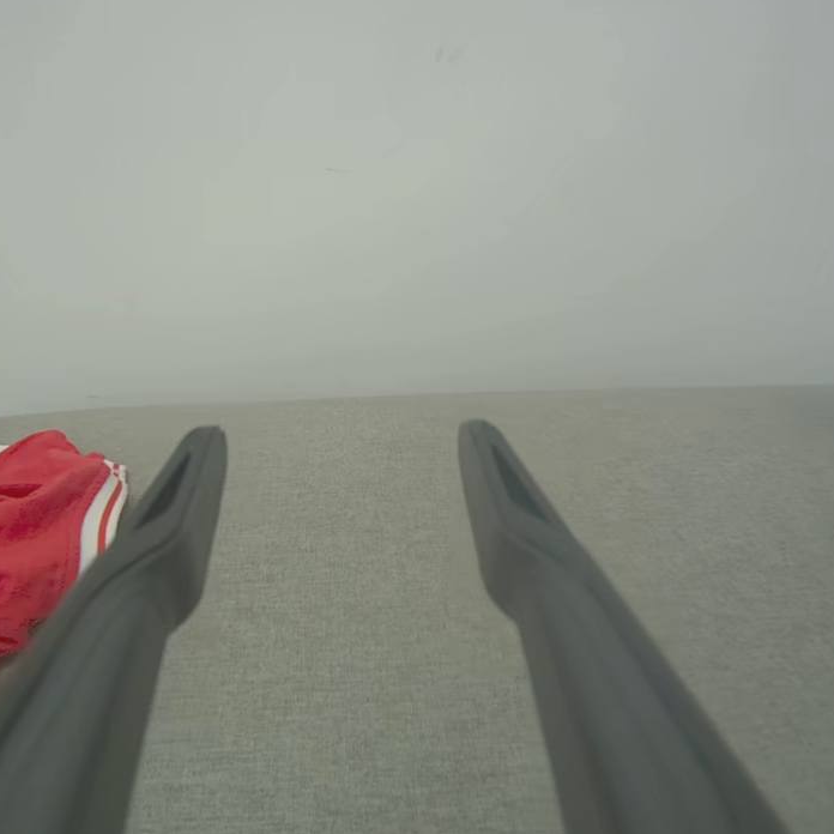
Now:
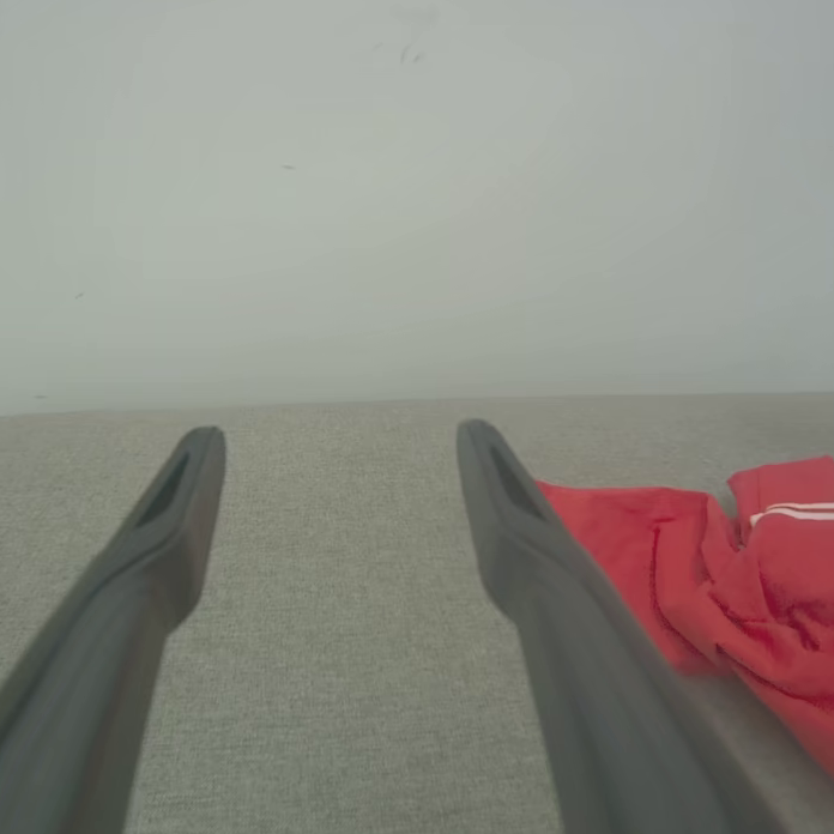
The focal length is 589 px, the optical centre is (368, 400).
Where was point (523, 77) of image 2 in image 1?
[559, 69]
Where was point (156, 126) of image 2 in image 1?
[200, 131]
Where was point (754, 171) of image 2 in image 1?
[802, 157]
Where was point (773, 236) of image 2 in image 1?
[824, 224]
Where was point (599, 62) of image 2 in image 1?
[637, 52]
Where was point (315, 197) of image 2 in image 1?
[353, 195]
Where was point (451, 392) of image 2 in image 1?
[490, 388]
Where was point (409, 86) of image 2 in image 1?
[444, 83]
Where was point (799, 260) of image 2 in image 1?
out of view
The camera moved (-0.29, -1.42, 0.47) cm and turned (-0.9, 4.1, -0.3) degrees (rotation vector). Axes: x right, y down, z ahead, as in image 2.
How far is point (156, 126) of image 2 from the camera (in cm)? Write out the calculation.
In image 1: (200, 131)
Lens distortion: small
Without the rotation = (200, 131) rotated by (0.9, -4.1, 0.3) degrees = (153, 112)
Disparity in y = 112 - 126 = -14 px
Pixels from centre = 112 - 400 = -288 px
Depth = (focal length * move down - pixels from centre * move ahead) / disparity = (589 * (-1.42) - (-288) * 0.47) / (-14) = (-836.38 - (-135.36)) / (-14) = -701.02 / (-14) = 50.1 cm
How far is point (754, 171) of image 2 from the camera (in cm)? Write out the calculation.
In image 1: (802, 157)
Lens distortion: too large to triangulate
Estimated depth: about 57.7 cm
